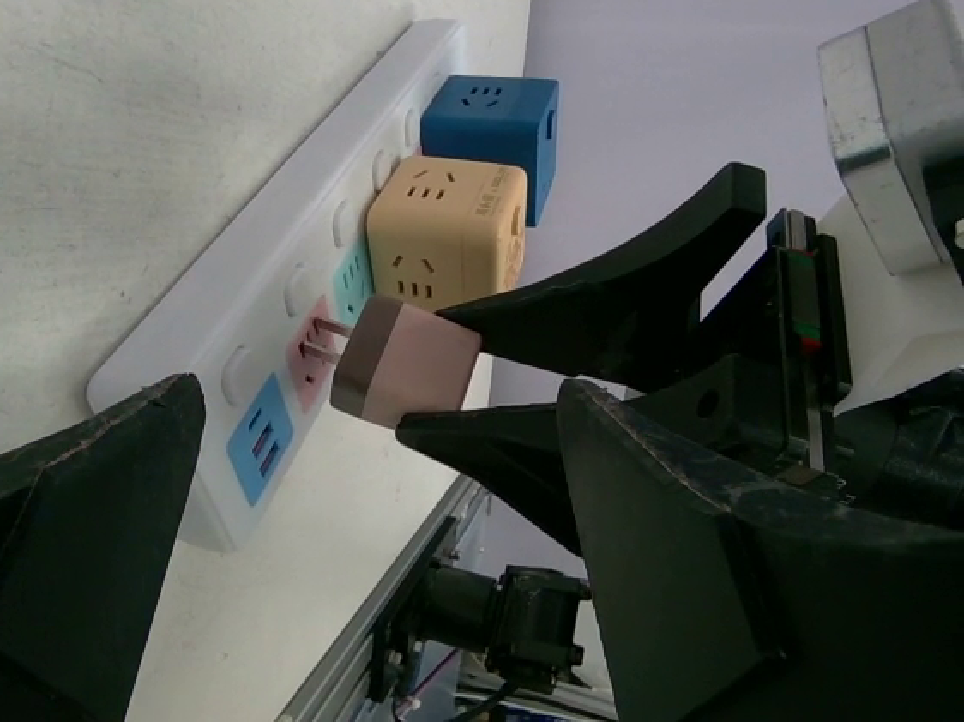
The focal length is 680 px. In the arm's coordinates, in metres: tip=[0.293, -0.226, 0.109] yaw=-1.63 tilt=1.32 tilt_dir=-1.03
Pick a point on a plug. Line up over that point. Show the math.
Plug: at (409, 361)
Going straight down, the gripper lands at: (53, 350)
Gap right in the picture ≈ 0.079 m
Gap up in the picture ≈ -0.023 m
Picture right, in the arm's axes = (cos(yaw), sin(yaw)) = (cos(-1.63), sin(-1.63)) = (-0.059, -0.998)
Picture up, in the arm's axes = (-sin(yaw), cos(yaw)) = (0.998, -0.059)
Move = gap right × picture right + gap up × picture up = 0.079 × (-0.059, -0.998) + (-0.023) × (0.998, -0.059) = (-0.028, -0.077) m
Goal = tip + move = (0.293, -0.226) + (-0.028, -0.077) = (0.265, -0.303) m
Distance to move = √((-0.028)² + (-0.077)²) = 0.082 m
Already lined up (within 0.02 m)? 0.082 ≥ 0.02, so no
